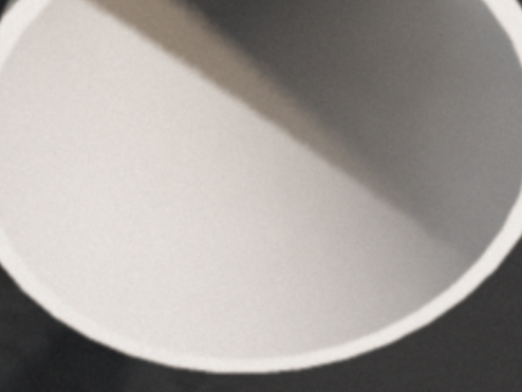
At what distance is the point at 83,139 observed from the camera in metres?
0.194

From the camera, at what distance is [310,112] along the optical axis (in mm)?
217

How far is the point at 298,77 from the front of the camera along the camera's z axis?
0.739ft

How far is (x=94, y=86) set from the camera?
20.5 cm

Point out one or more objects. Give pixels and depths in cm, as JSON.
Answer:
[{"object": "cup", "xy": [252, 86], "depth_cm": 22.8}]
